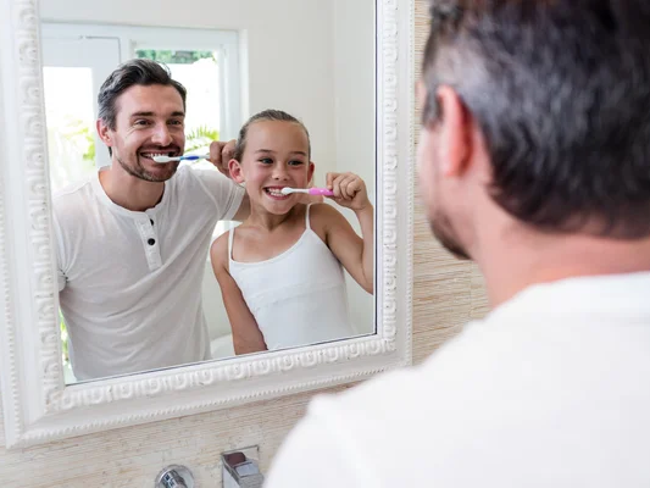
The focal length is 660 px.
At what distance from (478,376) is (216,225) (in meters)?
0.60

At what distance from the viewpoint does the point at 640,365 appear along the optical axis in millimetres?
395

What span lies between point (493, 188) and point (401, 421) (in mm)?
179

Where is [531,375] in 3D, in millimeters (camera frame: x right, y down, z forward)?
(125, 79, 398)

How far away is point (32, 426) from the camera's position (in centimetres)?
85

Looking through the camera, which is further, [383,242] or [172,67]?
[383,242]

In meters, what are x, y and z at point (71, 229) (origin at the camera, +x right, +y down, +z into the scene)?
(-0.33, -0.02, 0.84)

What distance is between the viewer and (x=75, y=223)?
85 cm

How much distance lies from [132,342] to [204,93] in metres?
0.35

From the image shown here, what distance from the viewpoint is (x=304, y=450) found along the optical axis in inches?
17.0

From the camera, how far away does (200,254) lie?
92 cm

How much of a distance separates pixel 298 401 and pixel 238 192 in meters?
0.35

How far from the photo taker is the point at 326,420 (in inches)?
16.9

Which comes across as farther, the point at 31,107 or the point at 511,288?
the point at 31,107

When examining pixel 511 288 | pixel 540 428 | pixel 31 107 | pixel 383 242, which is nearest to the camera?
pixel 540 428

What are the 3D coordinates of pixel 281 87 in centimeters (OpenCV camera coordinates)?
(-6, -22, 94)

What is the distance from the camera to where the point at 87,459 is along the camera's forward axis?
90 centimetres

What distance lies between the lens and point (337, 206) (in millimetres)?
1022

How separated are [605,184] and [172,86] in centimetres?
61

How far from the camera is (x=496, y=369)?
40 cm

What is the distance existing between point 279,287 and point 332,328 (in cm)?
11

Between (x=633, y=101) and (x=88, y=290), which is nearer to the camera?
(x=633, y=101)

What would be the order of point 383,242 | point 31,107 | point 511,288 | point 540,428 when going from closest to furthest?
point 540,428 < point 511,288 < point 31,107 < point 383,242
